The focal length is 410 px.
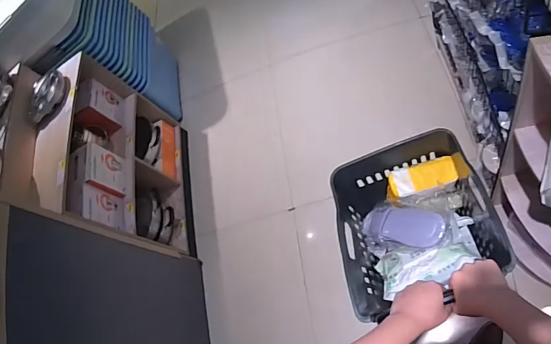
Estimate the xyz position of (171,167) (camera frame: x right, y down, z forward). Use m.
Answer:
(-0.491, -0.032, 1.870)

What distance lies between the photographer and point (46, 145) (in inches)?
52.95

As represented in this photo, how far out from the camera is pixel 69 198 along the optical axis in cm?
132.5

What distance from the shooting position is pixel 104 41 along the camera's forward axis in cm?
162.8

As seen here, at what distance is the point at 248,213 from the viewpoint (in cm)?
179.5

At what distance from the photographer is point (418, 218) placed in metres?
1.047

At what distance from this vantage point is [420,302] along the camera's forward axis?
0.560 metres

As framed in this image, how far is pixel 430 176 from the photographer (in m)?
1.119

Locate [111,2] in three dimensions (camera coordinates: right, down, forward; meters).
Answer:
(-0.821, -0.870, 1.783)

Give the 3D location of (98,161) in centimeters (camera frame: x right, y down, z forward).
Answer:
(-67.9, -5.7, 146.1)

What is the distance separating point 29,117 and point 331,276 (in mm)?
1372

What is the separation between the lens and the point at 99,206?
4.571 feet

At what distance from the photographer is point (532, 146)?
0.716 m
